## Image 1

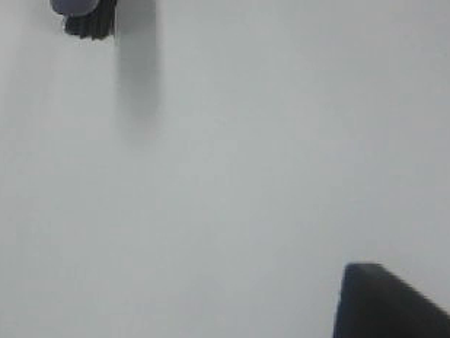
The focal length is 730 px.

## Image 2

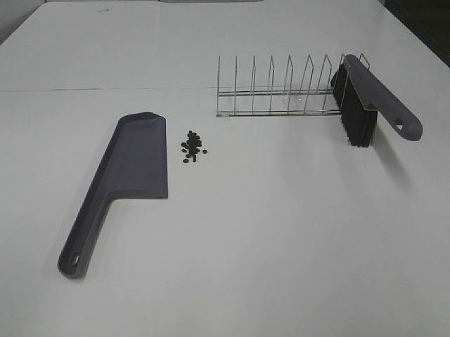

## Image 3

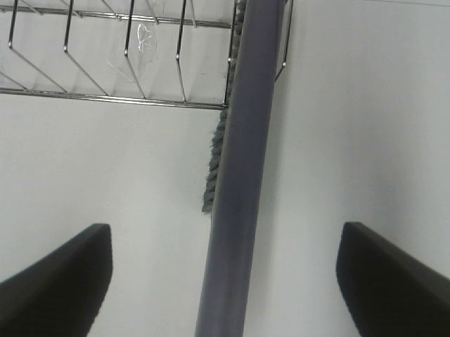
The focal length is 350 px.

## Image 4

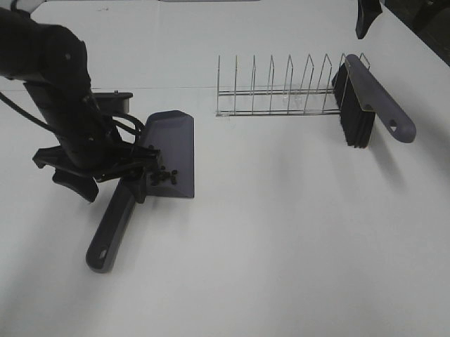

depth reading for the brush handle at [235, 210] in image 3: 24.3 cm.
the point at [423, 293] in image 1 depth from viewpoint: 42.4 cm.
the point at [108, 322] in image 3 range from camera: 32.7 cm.
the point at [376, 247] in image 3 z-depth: 9.9 cm.
